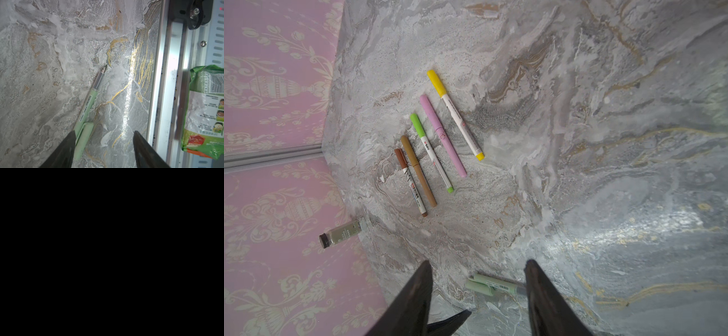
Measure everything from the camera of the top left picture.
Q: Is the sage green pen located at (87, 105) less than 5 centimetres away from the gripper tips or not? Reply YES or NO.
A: NO
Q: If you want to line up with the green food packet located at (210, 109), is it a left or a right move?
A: right
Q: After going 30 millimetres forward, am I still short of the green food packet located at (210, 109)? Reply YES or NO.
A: YES
